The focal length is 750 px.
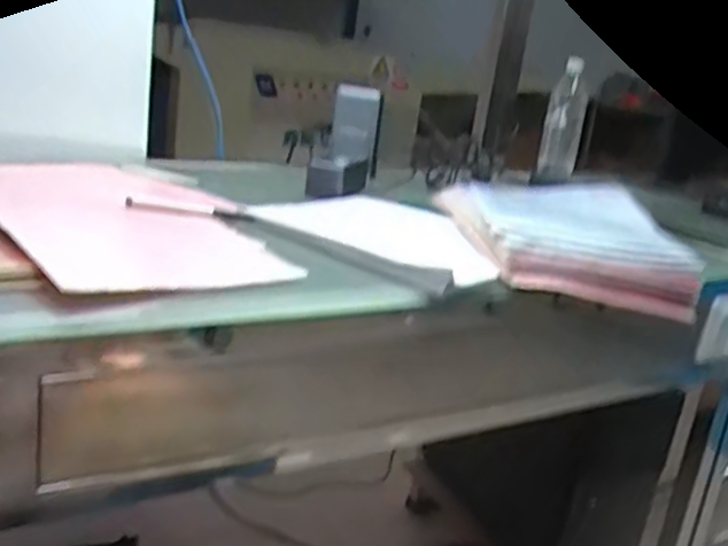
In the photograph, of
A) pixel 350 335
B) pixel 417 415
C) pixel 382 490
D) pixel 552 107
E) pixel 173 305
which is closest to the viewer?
pixel 173 305

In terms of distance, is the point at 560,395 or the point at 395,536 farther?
the point at 395,536

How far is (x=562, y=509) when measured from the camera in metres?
1.145

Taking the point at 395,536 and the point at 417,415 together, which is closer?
the point at 417,415

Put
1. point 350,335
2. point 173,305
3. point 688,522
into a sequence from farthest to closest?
point 688,522 → point 350,335 → point 173,305

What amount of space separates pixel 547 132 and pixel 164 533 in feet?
3.243

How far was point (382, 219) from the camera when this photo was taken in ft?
3.040

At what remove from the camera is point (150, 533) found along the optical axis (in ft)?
4.132

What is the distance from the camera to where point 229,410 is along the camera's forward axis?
64.2 centimetres

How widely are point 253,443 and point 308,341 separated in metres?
0.110

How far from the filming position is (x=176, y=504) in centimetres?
127.6

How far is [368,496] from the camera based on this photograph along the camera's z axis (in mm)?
1500

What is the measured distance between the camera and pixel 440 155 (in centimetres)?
122.4

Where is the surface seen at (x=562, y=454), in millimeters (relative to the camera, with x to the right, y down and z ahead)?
(308, 283, 1163)

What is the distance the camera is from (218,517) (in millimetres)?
1359

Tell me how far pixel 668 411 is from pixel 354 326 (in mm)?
701

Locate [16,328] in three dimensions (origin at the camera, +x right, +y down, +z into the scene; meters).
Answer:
(-0.225, 0.036, 0.485)

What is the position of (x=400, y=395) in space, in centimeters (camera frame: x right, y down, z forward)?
(3.5, 11.8, 72.1)

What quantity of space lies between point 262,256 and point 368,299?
0.405ft

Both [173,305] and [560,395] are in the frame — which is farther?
[560,395]

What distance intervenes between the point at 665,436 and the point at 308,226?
68.3 centimetres

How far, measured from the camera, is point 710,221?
1242mm

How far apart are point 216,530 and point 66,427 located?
3.006 ft
